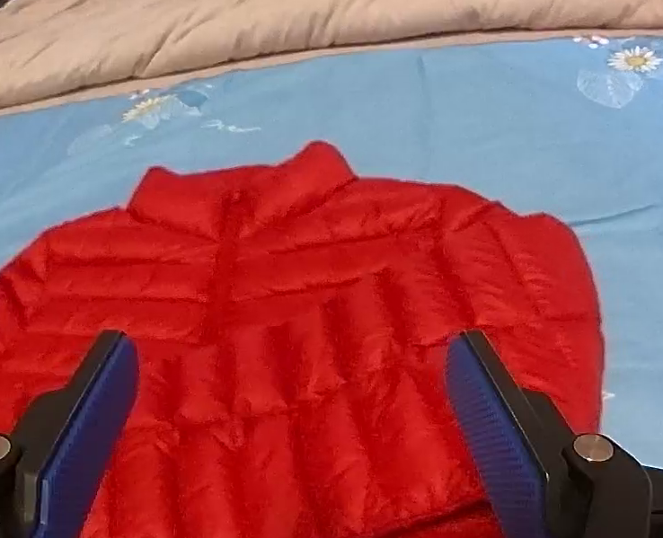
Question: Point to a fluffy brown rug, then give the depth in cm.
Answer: I can't see the fluffy brown rug here.

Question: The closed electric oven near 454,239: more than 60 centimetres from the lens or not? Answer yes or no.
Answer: No closed electric oven in view, so I can't say.

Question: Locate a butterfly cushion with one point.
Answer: This image doesn't seem to have a butterfly cushion in it.

